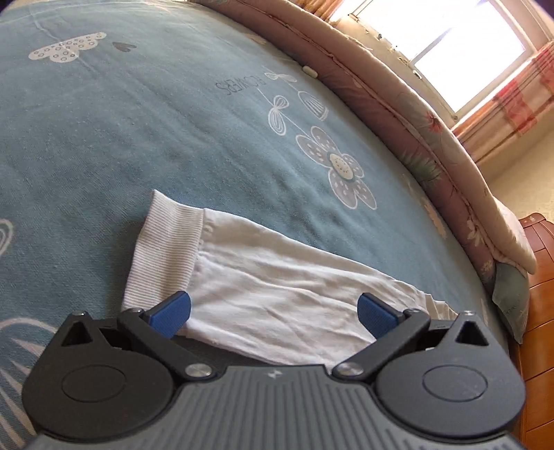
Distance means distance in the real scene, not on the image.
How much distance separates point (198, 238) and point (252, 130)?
7.23 inches

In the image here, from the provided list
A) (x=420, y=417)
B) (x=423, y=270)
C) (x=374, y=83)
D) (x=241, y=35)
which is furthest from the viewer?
(x=374, y=83)

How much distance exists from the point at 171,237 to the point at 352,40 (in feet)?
2.924

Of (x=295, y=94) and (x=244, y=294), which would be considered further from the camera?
(x=295, y=94)

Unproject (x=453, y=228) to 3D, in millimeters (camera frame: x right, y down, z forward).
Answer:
(678, -17, 802)

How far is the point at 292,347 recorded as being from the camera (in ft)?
0.596

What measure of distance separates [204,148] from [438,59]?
8.563ft

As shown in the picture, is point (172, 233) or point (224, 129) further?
point (224, 129)

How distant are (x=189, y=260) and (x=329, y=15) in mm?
2344

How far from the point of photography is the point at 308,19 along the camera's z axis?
0.649 metres

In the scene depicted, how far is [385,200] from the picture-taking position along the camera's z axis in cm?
46.4

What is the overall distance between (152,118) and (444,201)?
3.011ft

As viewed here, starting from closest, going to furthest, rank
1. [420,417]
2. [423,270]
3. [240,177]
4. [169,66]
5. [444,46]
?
[420,417] → [240,177] → [169,66] → [423,270] → [444,46]

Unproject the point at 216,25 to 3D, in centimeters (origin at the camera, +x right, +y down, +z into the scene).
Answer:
(-15.6, -56.6, 51.7)

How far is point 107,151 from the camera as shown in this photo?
16.9 cm

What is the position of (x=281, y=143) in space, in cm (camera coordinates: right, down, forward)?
(1.0, -12.0, 33.1)

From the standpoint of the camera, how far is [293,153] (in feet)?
1.104

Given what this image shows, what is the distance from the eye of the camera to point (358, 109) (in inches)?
28.63

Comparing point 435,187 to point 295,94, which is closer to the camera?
point 295,94

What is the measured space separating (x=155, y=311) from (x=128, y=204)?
0.096m

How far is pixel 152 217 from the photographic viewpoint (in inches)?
6.35

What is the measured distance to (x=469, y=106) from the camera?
1683 millimetres

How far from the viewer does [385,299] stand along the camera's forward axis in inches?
11.20
